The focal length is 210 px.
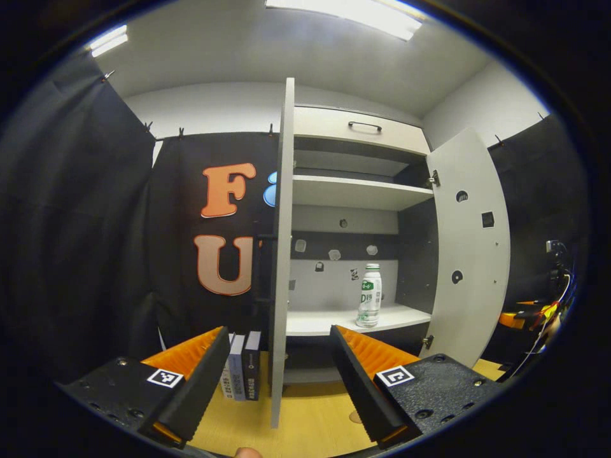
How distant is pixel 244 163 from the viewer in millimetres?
971

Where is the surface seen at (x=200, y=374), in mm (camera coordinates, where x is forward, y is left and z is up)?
(67, 50, -85)

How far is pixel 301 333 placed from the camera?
0.462 m

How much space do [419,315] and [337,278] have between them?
0.362 metres

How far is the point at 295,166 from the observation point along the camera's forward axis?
2.674 feet

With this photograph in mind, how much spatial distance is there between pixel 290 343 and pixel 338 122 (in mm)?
935

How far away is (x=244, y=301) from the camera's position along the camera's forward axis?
851mm

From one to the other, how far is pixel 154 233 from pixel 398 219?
3.682 feet

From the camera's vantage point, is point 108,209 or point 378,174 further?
point 378,174

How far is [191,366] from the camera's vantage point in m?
0.073

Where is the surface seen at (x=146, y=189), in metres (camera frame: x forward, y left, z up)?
(0.760, 0.771, 0.226)

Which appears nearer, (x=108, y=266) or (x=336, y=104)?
(x=108, y=266)

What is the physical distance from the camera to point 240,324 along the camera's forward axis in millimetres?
834

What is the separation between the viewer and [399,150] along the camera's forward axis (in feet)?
2.074

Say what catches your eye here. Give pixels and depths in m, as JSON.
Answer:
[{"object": "bottle", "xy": [369, 295], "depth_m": 0.508}]

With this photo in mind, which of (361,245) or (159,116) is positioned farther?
(159,116)

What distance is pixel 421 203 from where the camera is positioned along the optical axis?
0.677 metres

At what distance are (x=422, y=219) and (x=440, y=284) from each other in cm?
27.7
